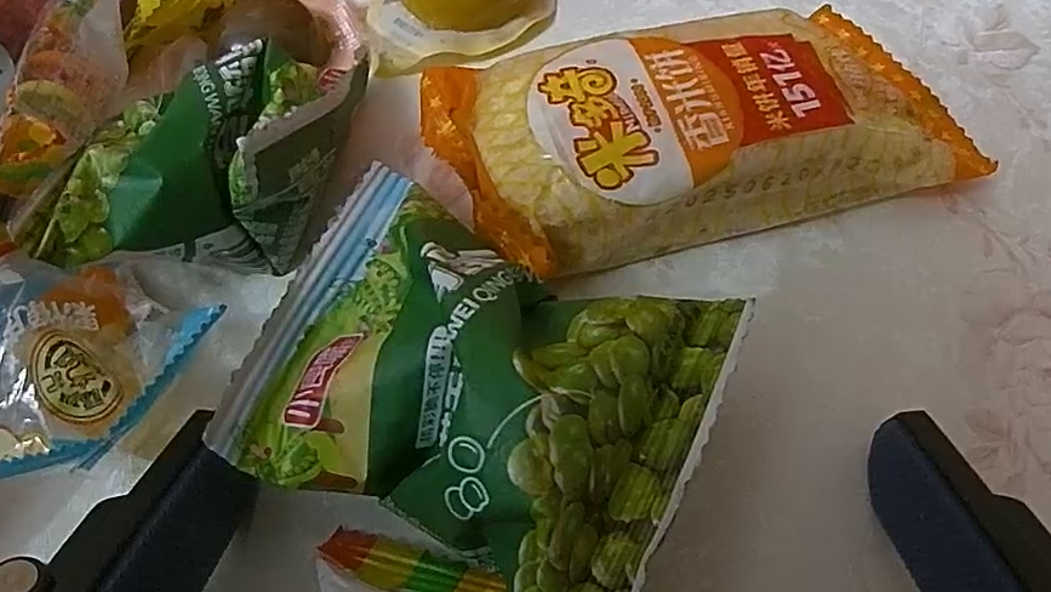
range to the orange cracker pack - 119 millimeters
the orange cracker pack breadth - 41 millimeters
